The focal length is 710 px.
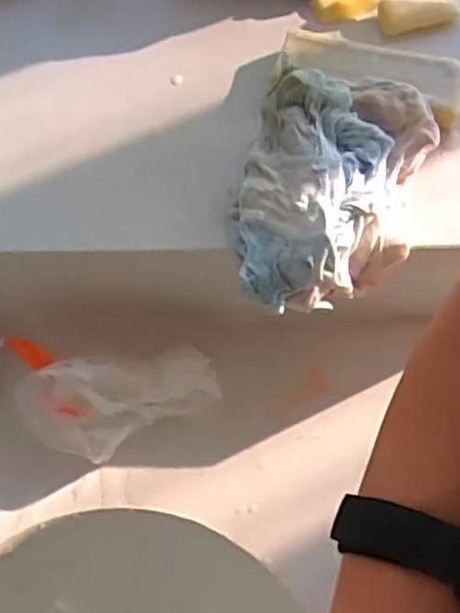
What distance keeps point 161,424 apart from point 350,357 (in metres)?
0.14

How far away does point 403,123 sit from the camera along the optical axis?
1.472ft

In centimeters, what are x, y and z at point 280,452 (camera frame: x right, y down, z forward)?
(3.5, 9.9, 48.0)

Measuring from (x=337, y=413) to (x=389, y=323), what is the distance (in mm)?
78

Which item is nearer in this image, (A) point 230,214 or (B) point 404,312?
(A) point 230,214

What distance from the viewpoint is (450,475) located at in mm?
285

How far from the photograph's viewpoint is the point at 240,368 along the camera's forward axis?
50.3cm

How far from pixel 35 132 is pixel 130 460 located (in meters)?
0.23

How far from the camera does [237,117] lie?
0.49 meters

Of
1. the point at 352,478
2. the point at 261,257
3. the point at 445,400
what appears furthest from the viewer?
the point at 352,478

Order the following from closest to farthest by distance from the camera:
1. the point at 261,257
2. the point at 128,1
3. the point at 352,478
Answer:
the point at 261,257 → the point at 352,478 → the point at 128,1

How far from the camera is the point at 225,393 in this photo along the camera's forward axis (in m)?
0.50

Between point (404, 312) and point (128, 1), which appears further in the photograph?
point (128, 1)

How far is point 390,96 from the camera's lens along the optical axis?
0.44 meters

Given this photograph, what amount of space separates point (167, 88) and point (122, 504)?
0.29 metres

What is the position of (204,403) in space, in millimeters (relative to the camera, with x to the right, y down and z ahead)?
(-16, 67, 493)

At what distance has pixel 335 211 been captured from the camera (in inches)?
16.13

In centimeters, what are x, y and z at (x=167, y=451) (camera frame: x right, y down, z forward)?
(-4.1, 9.9, 48.7)

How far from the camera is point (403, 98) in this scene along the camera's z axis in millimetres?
442

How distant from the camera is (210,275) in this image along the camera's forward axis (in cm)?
46.8

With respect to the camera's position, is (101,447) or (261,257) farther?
(101,447)

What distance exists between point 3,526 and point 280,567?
186 mm

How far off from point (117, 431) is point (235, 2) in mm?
341
